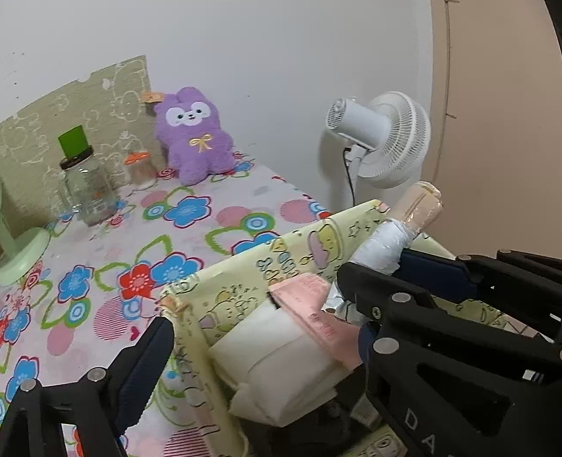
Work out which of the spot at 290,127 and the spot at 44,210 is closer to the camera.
The spot at 44,210.

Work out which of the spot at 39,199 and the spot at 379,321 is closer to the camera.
The spot at 379,321.

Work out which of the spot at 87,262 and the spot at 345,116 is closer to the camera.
The spot at 87,262.

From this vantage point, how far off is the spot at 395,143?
61.1 centimeters.

